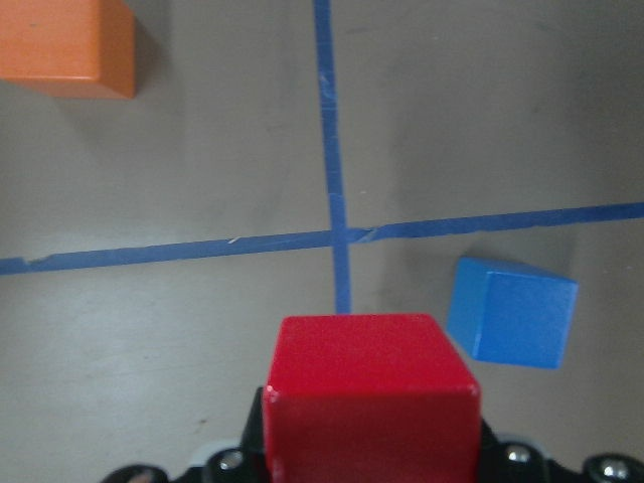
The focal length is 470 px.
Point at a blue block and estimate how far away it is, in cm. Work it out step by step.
Position in the image: (510, 312)
Endpoints: (452, 303), (570, 324)
Apparent size = √((570 − 452)² + (324 − 303)²) = 120 px
Physical size ≈ 6.4 cm
Distance from the camera = focal length × physical size / apparent size = 470 × 6.4 / 120 = 25.1 cm
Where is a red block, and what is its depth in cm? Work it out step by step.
Position in the image: (372, 397)
Endpoints: (263, 398), (479, 398)
Apparent size = 479 − 263 = 216 px
Physical size ≈ 5.4 cm
Distance from the camera = focal length × physical size / apparent size = 470 × 5.4 / 216 = 11.8 cm
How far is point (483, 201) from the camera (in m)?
0.285
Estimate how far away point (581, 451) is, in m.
0.308
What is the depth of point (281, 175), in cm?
27.8
